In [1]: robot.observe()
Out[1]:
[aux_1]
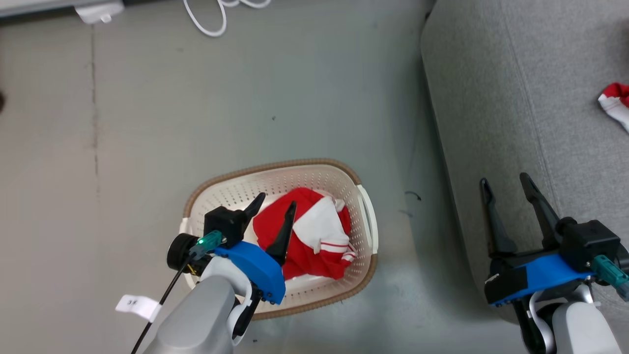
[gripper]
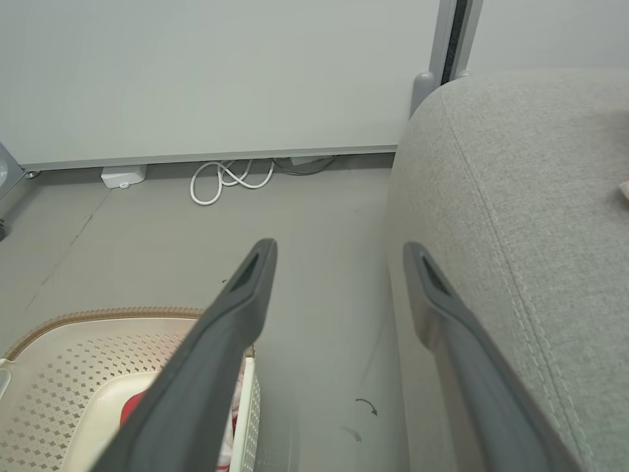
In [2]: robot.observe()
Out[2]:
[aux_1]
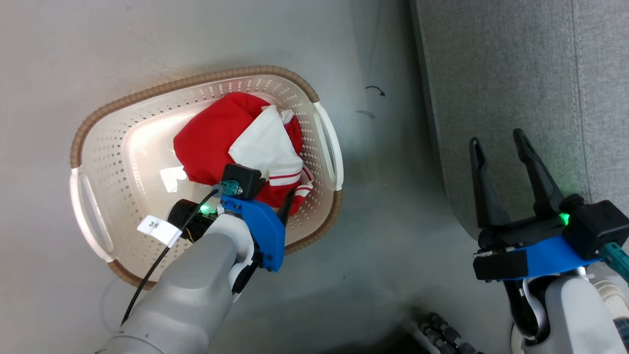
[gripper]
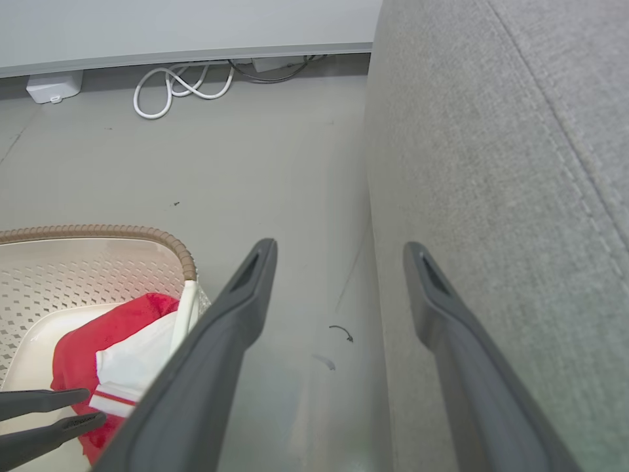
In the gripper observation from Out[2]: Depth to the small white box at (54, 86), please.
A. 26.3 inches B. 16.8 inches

A

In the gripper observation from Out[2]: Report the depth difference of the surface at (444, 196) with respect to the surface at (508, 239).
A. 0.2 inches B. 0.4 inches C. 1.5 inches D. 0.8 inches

C

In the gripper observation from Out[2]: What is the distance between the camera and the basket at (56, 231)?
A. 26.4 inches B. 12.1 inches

B

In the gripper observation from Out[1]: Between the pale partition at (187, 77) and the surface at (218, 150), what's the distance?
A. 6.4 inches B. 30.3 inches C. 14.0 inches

A

